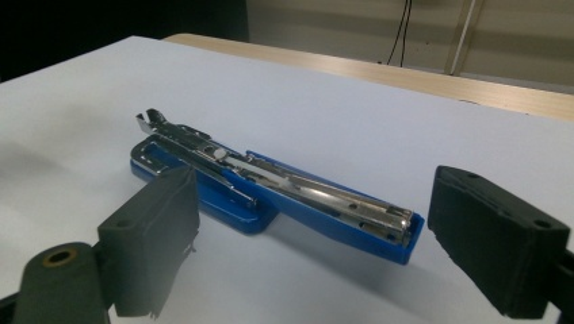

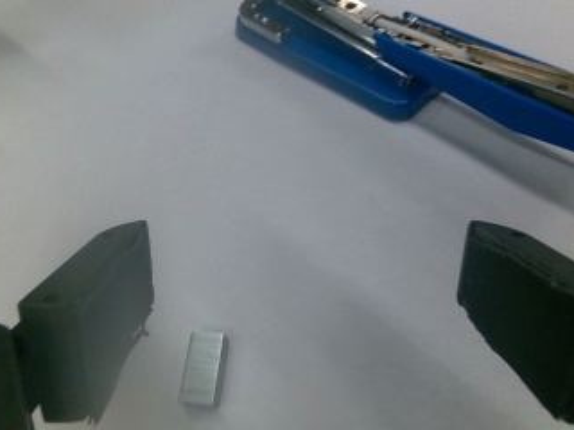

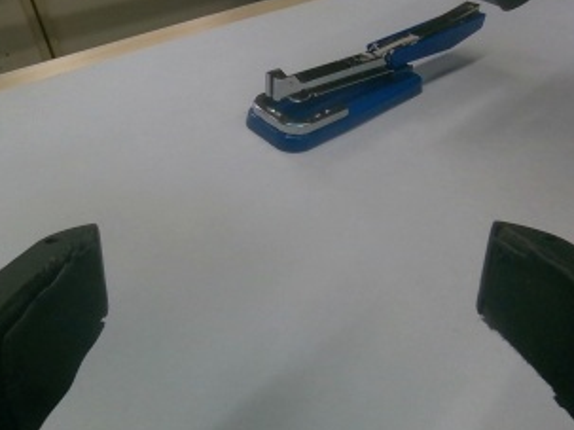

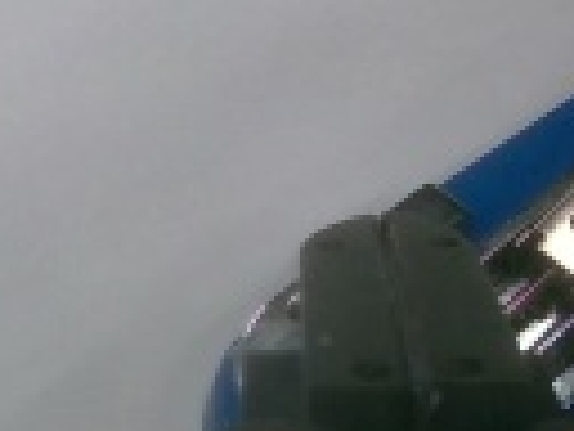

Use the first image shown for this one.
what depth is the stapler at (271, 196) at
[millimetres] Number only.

167

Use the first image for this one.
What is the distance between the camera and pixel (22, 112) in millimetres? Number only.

330

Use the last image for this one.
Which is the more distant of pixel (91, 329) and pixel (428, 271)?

pixel (91, 329)

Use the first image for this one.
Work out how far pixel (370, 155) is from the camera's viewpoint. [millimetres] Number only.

231

